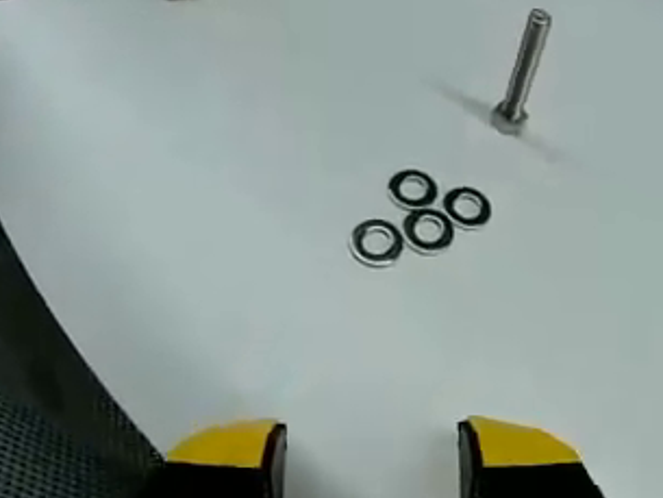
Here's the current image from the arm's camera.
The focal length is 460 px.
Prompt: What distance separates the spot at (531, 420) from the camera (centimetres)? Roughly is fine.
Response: 14

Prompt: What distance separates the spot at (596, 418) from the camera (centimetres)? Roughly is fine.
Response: 13

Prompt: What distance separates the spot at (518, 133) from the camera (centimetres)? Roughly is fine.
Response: 20

